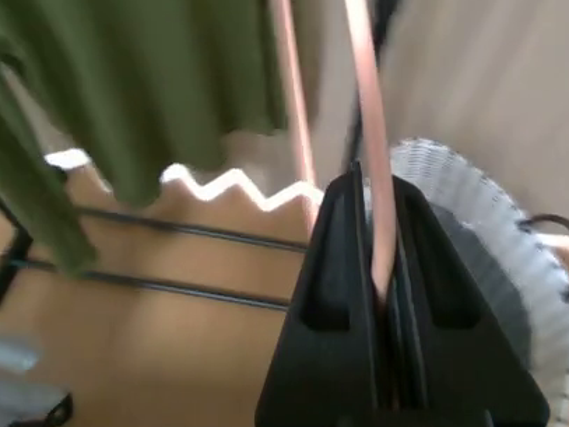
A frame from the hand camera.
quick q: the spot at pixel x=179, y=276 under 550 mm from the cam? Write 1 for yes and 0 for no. 0
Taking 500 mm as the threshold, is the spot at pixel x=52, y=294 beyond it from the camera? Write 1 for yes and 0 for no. 1
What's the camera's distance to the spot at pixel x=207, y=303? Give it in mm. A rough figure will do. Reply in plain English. About 1073 mm.
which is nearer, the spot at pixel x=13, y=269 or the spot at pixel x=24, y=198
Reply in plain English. Looks like the spot at pixel x=24, y=198.
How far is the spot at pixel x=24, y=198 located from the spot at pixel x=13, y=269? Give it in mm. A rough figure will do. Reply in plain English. That's roughly 524 mm.
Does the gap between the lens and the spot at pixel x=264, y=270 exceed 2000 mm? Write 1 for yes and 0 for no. 0
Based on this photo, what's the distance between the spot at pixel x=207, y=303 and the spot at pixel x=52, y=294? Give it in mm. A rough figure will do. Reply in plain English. I get 339 mm.
